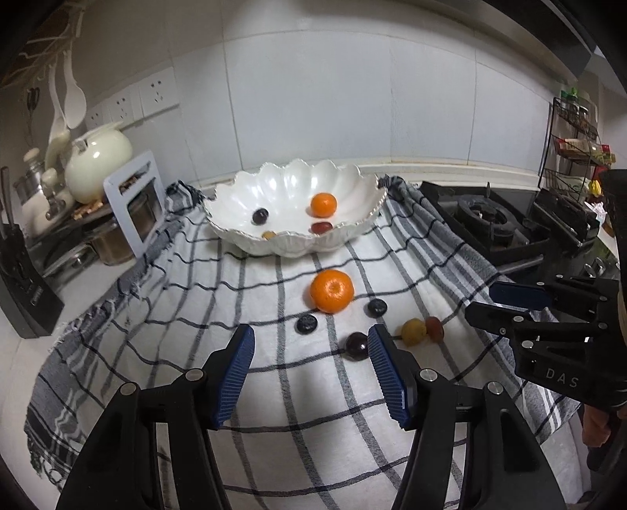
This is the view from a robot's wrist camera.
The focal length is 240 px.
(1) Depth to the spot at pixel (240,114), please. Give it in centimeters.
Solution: approximately 39.3 cm
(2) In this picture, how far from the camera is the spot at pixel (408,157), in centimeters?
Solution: approximately 50.3 cm
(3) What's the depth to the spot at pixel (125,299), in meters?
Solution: approximately 0.282 m
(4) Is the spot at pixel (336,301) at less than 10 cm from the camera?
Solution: no
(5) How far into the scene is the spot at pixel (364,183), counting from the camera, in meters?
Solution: approximately 0.396 m
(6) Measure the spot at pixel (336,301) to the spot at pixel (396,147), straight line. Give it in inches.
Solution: approximately 16.9 in
